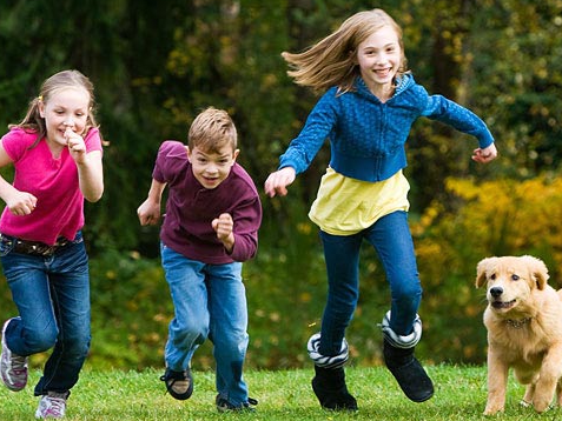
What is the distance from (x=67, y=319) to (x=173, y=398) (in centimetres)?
192

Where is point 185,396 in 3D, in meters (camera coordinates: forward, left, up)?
(14.15, 0.51, -1.00)

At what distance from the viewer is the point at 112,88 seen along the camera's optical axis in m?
35.1

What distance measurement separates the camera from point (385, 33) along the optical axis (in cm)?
1329

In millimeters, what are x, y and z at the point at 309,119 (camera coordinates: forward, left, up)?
(13239, -142, 460)

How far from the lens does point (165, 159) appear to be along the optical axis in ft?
44.9

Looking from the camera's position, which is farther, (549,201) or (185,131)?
(185,131)

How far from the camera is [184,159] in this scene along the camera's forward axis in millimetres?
13606

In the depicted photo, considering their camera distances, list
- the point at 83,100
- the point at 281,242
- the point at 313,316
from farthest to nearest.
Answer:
the point at 281,242
the point at 313,316
the point at 83,100

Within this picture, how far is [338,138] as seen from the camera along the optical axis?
13374 mm

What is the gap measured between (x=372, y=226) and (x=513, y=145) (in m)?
26.1

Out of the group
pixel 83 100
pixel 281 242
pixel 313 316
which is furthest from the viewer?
pixel 281 242

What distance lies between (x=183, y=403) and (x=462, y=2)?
21.1 m

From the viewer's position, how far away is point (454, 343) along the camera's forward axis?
26639 millimetres

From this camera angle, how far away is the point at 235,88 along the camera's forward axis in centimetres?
3849

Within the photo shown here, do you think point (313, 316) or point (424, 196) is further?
point (424, 196)

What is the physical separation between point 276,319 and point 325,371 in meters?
12.8

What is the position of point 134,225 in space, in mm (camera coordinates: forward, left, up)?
(34529, 1912, -193)

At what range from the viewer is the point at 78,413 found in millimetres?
14367

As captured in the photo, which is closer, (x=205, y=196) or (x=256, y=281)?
(x=205, y=196)

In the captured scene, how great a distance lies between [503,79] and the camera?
40.6 m

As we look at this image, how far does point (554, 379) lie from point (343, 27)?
7.02ft

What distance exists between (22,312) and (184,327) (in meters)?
0.82
